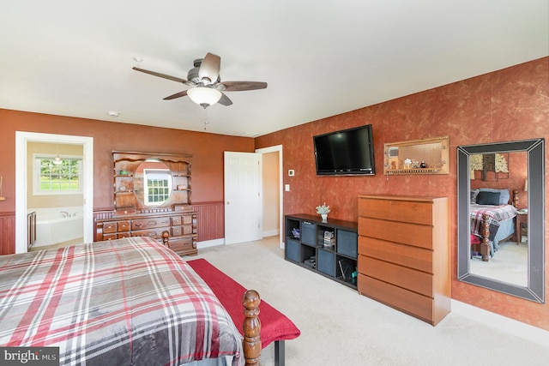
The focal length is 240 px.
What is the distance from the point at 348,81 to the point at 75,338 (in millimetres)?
2910

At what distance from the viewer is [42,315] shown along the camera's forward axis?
3.83 feet

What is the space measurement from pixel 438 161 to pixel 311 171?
6.80 ft

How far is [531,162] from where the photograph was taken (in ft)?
7.17

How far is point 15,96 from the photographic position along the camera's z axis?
304cm

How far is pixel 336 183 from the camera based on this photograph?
13.2 feet

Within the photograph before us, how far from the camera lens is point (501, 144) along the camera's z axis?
7.66 ft

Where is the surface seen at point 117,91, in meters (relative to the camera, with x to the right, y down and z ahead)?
(-1.86, -1.08, 2.89)

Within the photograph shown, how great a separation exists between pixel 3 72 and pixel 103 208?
95.5 inches

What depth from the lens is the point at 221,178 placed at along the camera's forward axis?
18.1ft

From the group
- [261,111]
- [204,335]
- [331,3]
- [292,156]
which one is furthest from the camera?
[292,156]

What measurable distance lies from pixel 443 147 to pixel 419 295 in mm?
1605

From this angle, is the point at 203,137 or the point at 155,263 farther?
the point at 203,137

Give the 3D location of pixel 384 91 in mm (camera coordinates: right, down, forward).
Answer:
(1318, -1097, 2924)

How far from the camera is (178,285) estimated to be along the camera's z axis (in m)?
1.50

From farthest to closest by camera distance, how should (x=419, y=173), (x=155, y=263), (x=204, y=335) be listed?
(x=419, y=173)
(x=155, y=263)
(x=204, y=335)

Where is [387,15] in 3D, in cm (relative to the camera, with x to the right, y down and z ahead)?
(74, -110, 160)

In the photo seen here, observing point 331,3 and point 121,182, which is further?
point 121,182

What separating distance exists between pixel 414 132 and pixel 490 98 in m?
0.74

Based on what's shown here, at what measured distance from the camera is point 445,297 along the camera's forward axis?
2.59 m

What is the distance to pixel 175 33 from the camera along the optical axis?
179 cm

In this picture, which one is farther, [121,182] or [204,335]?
[121,182]

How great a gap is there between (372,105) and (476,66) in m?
1.27
